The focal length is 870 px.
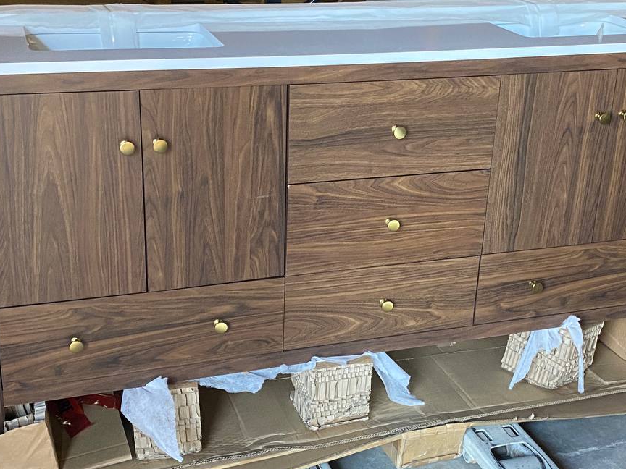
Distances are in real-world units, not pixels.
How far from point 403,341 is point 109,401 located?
782 mm

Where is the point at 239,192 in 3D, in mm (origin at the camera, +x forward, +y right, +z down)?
(1988, -167, -95)

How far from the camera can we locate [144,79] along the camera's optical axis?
1.81 metres

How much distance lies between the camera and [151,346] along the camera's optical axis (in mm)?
2045

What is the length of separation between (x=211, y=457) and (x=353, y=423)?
388 millimetres

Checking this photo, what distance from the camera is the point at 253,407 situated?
234 cm

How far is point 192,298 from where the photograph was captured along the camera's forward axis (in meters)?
2.04

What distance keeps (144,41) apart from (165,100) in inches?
22.4

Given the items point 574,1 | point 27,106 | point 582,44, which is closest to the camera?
point 27,106

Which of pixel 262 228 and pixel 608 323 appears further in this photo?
pixel 608 323

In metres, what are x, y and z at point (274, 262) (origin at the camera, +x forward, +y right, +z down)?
(2.08, -0.09, 0.07)

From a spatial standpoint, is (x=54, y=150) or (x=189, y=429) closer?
(x=54, y=150)

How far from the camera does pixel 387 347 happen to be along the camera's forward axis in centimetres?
228

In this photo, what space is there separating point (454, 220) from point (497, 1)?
84 cm

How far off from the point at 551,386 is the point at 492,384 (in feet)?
0.56

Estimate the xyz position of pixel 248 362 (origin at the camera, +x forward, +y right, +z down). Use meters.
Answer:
(2.16, -0.16, 0.32)

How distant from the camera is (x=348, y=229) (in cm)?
211

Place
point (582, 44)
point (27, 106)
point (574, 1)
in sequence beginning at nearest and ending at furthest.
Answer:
point (27, 106), point (582, 44), point (574, 1)

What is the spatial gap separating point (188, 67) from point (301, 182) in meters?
0.38

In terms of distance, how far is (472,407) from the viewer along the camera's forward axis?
238 cm

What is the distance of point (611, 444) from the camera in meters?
2.46

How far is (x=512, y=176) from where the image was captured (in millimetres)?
2216

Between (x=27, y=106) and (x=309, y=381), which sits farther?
(x=309, y=381)
